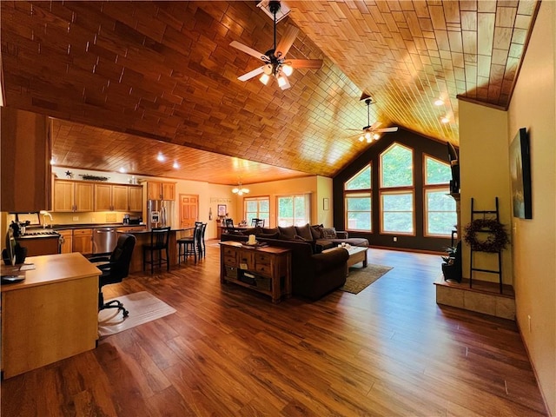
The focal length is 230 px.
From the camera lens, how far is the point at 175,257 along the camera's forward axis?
573cm

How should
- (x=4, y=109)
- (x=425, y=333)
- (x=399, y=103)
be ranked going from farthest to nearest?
(x=399, y=103) > (x=425, y=333) > (x=4, y=109)

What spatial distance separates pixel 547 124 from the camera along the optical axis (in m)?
1.47

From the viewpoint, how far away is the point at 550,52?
1.37 metres

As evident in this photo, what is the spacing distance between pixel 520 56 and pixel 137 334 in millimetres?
4709

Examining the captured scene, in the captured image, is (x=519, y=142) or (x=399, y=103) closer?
(x=519, y=142)

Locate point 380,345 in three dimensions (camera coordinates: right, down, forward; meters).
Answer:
(1.03, 1.38, 2.32)

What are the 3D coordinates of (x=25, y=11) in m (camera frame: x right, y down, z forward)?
(-2.57, -2.00, 2.35)

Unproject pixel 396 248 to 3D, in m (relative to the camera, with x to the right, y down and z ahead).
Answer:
(4.00, 1.33, 7.79)

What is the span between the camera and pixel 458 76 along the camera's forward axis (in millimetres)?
3035

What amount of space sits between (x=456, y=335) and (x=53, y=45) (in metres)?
5.55

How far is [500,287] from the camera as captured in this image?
2.89 meters

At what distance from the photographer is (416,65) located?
127 inches

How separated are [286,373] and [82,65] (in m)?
4.20

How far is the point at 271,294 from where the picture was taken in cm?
340

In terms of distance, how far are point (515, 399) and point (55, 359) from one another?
3767mm

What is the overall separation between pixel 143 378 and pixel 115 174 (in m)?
7.53

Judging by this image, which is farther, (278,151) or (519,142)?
(278,151)

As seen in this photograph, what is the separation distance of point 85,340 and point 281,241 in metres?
2.56

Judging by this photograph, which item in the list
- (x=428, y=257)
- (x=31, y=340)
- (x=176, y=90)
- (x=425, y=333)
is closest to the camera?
(x=31, y=340)

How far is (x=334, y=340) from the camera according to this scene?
2418mm

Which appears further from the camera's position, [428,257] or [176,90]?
[428,257]

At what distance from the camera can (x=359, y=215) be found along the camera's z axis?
29.0ft
